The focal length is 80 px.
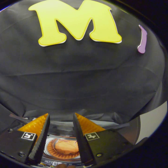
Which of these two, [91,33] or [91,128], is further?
[91,33]

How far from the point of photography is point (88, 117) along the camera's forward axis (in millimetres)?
1060

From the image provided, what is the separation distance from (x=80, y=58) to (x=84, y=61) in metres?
0.030

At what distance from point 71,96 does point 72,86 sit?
15.1 centimetres

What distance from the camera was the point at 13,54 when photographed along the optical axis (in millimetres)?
232

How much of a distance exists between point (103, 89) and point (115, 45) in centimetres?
36.2

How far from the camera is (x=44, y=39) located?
227mm

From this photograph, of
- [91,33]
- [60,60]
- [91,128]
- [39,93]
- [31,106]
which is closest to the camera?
[91,128]

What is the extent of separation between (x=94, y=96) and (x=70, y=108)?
0.371 m

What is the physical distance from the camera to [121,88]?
58.2cm

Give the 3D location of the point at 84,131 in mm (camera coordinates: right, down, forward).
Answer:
(6, 74, 85)

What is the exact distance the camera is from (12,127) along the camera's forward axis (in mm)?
552

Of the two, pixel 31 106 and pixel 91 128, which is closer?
pixel 91 128

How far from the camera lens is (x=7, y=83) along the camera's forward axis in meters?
0.377

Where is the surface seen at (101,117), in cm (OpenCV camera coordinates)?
(31.7, 58.1, 104.2)

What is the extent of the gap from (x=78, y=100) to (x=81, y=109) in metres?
0.249

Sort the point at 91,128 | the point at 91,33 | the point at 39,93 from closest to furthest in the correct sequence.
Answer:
the point at 91,128, the point at 91,33, the point at 39,93

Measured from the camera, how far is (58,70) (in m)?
0.368

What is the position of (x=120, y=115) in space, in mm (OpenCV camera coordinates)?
(562, 486, 900)

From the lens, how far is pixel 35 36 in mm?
207

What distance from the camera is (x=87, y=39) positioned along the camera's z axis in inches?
10.45

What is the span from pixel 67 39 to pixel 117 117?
1.140 metres

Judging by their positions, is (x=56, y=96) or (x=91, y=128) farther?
(x=56, y=96)
